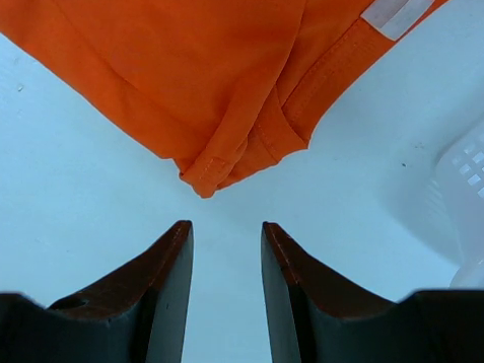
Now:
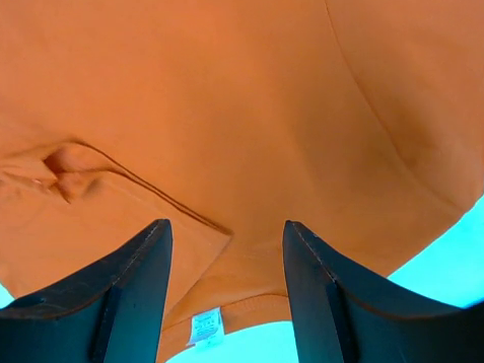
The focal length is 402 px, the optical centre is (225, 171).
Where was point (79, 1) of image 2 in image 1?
out of view
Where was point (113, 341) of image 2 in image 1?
on the gripper
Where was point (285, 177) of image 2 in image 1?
out of view
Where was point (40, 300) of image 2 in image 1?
on the gripper
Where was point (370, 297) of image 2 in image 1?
on the gripper
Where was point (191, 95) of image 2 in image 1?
out of view
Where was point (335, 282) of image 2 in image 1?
on the gripper
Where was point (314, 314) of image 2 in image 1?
on the gripper
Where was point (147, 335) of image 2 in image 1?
on the gripper
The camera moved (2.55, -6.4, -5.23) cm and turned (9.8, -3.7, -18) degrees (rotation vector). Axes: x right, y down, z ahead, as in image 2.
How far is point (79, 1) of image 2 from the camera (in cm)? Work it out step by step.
In image 1: out of view, so can't triangulate
Depth by eye ~ 22.3 cm
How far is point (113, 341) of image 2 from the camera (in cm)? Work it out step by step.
In image 1: it moves with the camera, so can't triangulate
Depth by eye ~ 7.8 cm
